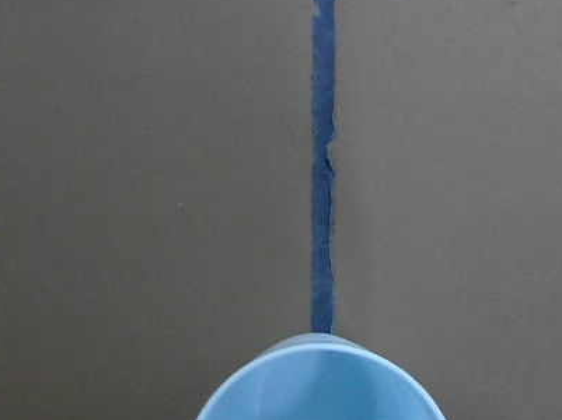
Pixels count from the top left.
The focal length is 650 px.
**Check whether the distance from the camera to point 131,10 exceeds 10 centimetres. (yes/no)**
Yes

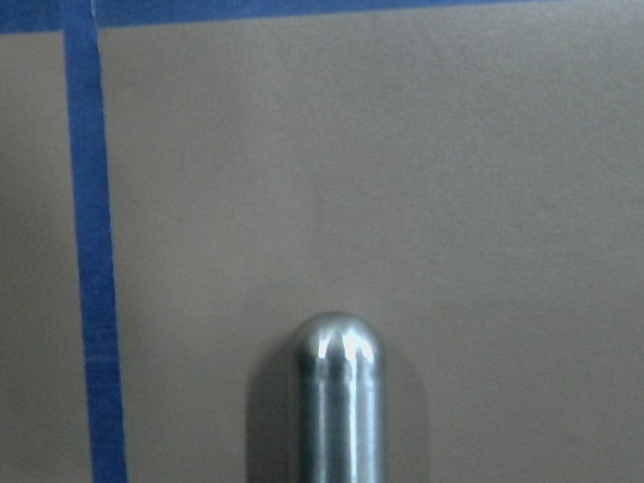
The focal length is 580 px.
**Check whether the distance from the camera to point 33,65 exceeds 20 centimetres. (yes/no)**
No

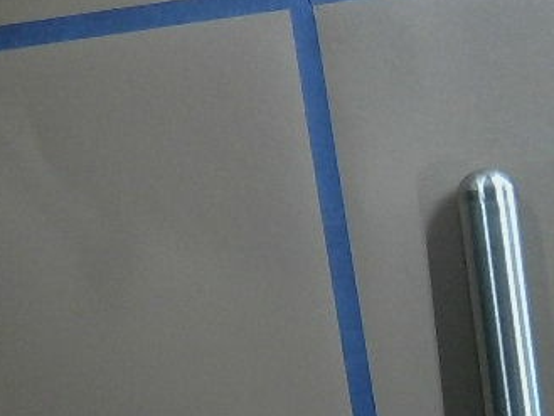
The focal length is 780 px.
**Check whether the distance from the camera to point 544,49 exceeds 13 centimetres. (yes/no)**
Yes

